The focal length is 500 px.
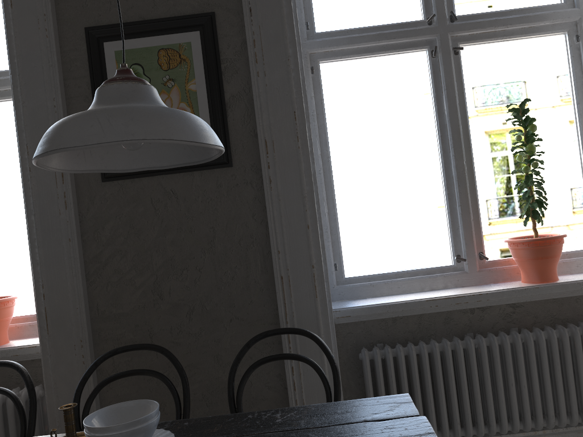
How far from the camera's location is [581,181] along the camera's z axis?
19.5 feet

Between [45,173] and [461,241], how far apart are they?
181cm

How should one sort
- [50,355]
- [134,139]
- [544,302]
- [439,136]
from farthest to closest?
[439,136]
[544,302]
[50,355]
[134,139]

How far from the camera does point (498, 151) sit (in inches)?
234

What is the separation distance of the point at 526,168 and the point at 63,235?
6.41 ft

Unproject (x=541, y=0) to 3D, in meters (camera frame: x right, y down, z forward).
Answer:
(2.70, -2.58, 5.97)

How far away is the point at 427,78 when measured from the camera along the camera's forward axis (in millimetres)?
5962

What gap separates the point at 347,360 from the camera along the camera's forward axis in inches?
86.6

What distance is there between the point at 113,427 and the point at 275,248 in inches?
36.4

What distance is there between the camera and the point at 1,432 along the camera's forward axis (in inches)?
82.7

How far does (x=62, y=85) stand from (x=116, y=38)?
28 cm

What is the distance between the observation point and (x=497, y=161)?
5.95 metres

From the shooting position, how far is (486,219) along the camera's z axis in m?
5.94

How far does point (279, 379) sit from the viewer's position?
6.52 feet

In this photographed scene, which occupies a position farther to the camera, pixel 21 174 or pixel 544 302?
pixel 544 302

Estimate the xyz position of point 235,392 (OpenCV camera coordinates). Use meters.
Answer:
(-0.31, 0.69, 1.99)

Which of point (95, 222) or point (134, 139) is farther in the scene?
point (95, 222)

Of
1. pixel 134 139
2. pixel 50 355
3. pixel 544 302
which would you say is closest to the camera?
pixel 134 139

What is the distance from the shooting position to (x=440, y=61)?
2.37 m

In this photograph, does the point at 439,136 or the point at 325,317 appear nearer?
the point at 325,317

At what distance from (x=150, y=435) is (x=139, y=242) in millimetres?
921

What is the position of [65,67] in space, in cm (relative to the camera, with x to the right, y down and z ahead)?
(-99, -60, 201)

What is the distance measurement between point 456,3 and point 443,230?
8.86ft
